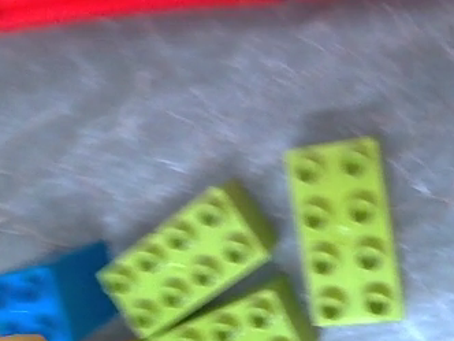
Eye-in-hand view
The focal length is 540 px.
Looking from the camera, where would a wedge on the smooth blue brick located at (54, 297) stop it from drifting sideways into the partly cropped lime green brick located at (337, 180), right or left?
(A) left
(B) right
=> B
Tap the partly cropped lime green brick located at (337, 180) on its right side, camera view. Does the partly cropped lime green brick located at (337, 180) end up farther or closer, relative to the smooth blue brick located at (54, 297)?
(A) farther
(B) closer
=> B
